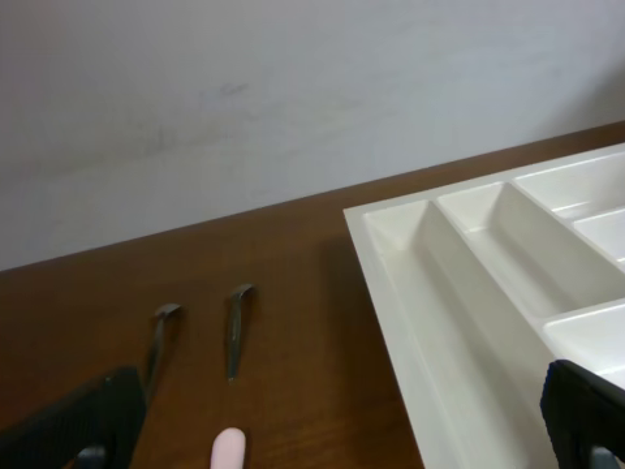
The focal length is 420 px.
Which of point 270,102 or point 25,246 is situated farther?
point 25,246

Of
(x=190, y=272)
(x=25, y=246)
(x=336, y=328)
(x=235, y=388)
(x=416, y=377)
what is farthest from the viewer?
(x=25, y=246)

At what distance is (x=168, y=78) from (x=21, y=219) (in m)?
0.282

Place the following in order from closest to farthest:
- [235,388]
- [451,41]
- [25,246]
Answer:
[235,388] → [451,41] → [25,246]

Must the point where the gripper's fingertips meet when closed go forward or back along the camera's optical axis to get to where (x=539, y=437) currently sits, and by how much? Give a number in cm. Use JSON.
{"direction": "forward", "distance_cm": 15.0}

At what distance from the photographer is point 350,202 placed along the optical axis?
0.575 meters

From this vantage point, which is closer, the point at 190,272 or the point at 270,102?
the point at 190,272

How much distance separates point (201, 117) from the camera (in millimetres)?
572

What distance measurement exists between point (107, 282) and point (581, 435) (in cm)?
54.8

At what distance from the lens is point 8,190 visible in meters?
0.585

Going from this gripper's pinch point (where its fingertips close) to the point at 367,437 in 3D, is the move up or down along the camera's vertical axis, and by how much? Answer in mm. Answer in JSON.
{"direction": "down", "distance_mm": 98}

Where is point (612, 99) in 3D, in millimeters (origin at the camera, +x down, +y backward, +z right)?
(-207, -606, 459)

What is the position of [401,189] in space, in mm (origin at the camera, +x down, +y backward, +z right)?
(-62, -577, 124)

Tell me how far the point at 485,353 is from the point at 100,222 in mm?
537

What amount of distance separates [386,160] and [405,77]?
119 mm

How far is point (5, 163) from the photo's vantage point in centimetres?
57.0

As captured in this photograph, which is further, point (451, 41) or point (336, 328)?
point (451, 41)

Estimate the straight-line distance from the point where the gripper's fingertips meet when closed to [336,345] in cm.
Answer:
26.0

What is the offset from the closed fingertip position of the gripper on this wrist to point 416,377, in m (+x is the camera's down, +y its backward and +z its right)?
(0.053, -0.158, 0.056)

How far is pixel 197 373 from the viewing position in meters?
0.358

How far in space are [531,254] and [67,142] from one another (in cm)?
57.1

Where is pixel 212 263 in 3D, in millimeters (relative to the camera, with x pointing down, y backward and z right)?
(35, -513, -117)

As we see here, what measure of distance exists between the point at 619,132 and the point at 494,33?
0.792ft

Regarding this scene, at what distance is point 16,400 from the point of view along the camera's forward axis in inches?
15.09

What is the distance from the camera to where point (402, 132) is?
1.981ft

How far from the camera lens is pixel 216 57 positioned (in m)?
0.542

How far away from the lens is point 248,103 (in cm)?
56.9
